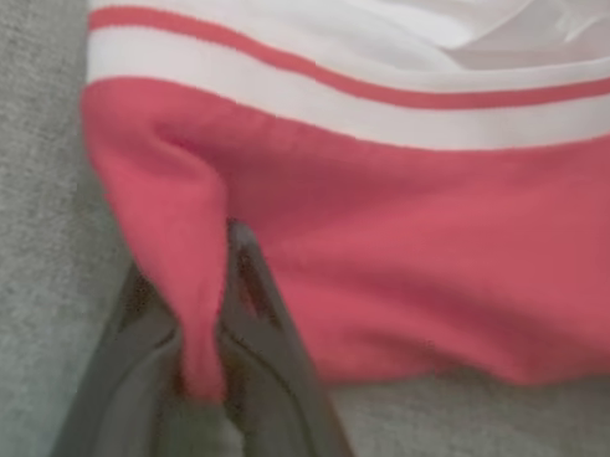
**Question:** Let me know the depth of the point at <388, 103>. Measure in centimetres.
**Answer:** 12.0 cm

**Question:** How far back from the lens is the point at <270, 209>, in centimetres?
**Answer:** 10.5 cm

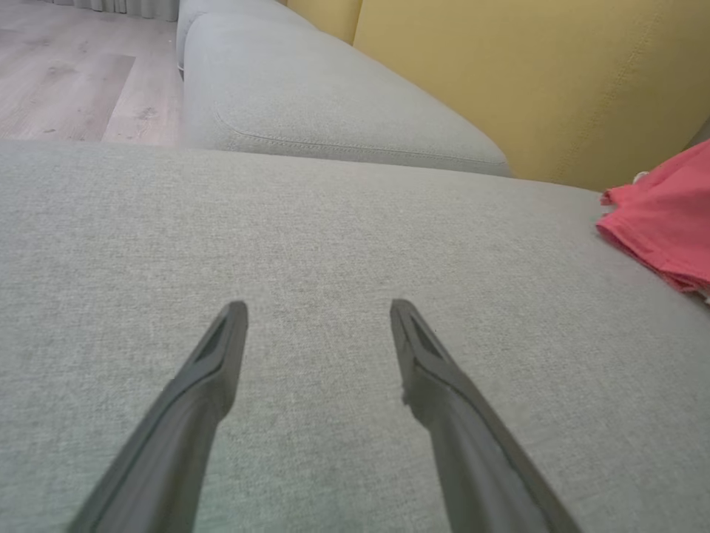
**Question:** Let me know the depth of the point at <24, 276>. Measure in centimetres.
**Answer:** 14.9 cm

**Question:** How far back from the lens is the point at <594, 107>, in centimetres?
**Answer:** 63.9 cm

